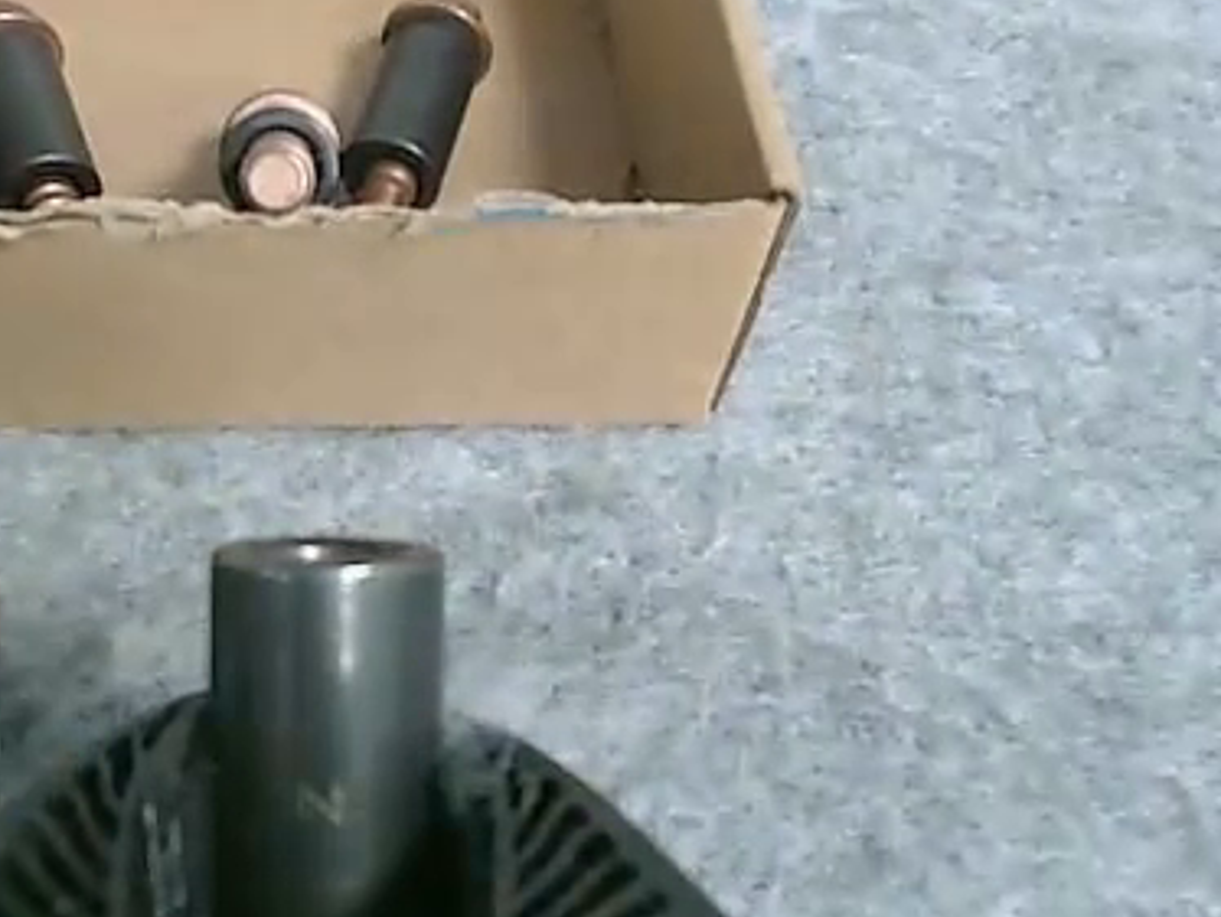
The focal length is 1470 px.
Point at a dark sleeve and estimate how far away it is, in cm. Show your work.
Position in the image: (324, 758)
Edge pixels: (211, 783), (440, 780)
Apparent size = sqrt((440 - 211)^2 + (783 - 780)^2) = 229 px
True size ≈ 1.9 cm
Depth = focal length * true size / apparent size = 1470 * 1.9 / 229 = 12.2 cm
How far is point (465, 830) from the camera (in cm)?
11.7
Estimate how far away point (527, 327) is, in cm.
22.3
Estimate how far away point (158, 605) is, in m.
0.216
